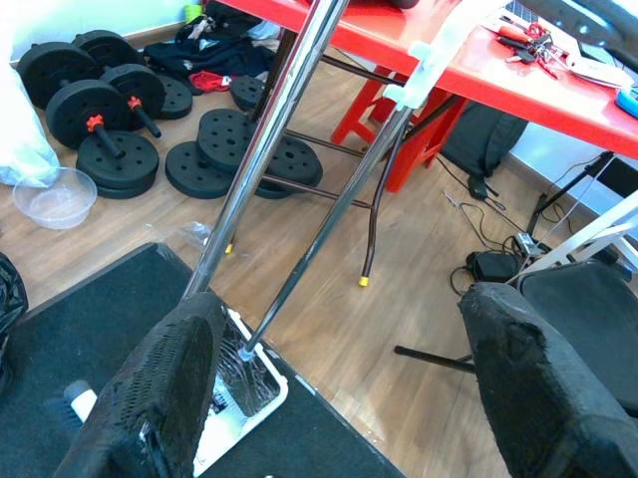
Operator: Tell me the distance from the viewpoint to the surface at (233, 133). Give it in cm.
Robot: 119.1 cm
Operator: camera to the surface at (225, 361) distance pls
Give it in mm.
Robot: 787 mm
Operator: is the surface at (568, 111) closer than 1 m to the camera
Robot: Yes
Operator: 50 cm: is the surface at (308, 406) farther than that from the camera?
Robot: Yes
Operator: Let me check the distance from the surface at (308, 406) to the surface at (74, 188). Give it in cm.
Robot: 74.2 cm
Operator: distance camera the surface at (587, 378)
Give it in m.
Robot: 0.067 m
